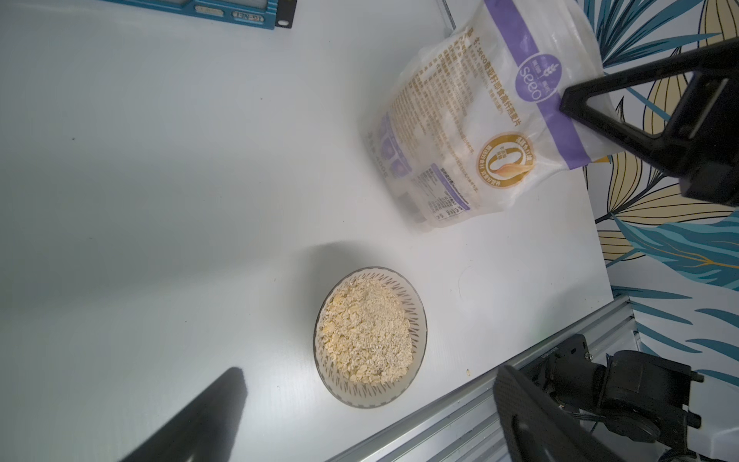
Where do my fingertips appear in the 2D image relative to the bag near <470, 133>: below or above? The fingertips appear below the bag near <470, 133> in the 2D image.
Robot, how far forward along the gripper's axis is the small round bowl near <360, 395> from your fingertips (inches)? About 3.2 inches along the axis.
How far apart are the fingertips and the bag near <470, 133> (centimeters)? It measures 20.4 centimeters.
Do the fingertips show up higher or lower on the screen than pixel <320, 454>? The fingertips are higher in the photo.
